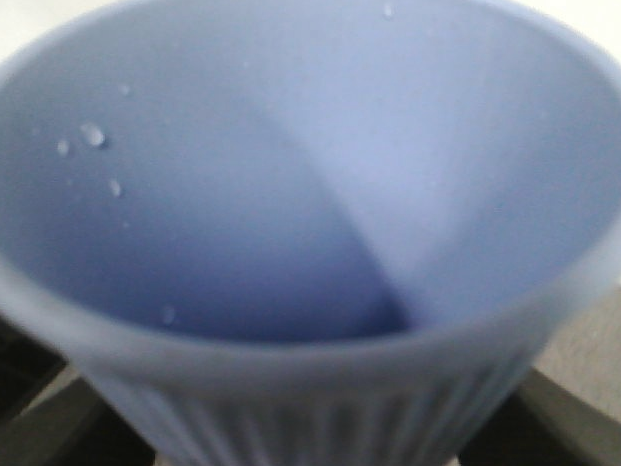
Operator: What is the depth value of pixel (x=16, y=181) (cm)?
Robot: ~8 centimeters
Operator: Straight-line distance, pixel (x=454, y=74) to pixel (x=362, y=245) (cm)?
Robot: ~5 centimeters
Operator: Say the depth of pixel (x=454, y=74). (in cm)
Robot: ~10 centimeters
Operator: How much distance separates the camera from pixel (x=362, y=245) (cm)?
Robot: ~14 centimeters
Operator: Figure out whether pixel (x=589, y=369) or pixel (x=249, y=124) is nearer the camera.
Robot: pixel (x=249, y=124)
